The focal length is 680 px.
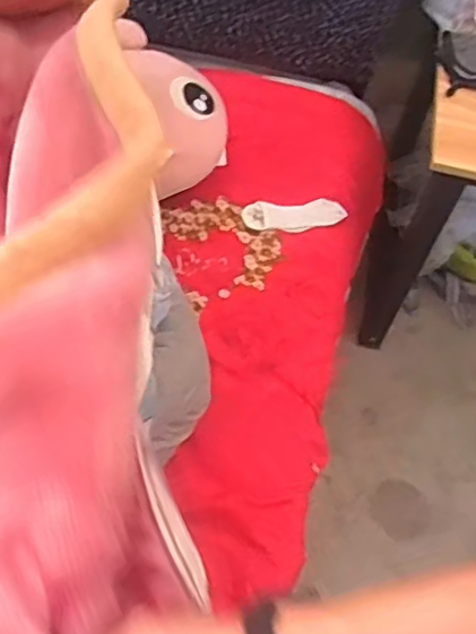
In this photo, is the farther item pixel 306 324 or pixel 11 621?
pixel 306 324

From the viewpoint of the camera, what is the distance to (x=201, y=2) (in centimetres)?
125.2

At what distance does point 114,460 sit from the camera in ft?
1.766

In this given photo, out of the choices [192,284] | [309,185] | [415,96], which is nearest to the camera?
[192,284]

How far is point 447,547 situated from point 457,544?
0.94 inches

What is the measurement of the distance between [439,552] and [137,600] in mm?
1197

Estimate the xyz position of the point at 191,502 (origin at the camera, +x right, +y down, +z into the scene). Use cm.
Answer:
(-6.9, 26.7, 99.0)

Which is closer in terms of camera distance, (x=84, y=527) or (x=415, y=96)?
(x=84, y=527)

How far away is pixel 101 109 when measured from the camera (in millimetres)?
716

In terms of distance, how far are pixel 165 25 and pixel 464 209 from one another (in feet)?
2.855

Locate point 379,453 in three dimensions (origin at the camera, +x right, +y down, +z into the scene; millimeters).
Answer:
(347, 338, 1735)

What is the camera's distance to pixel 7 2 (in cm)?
90.5

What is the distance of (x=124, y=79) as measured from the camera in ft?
2.295

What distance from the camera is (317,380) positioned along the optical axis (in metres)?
1.169

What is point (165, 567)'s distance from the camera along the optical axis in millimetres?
614

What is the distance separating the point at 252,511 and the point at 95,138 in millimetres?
579

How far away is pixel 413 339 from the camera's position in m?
1.877

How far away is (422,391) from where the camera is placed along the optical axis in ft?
6.213

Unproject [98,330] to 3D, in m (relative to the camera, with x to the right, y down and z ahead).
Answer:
(-0.116, 0.011, 0.552)

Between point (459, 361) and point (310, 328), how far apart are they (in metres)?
0.862

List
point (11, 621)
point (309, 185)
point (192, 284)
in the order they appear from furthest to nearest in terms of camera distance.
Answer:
point (309, 185)
point (192, 284)
point (11, 621)

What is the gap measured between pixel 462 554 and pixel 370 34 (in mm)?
1146

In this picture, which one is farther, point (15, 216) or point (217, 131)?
point (217, 131)
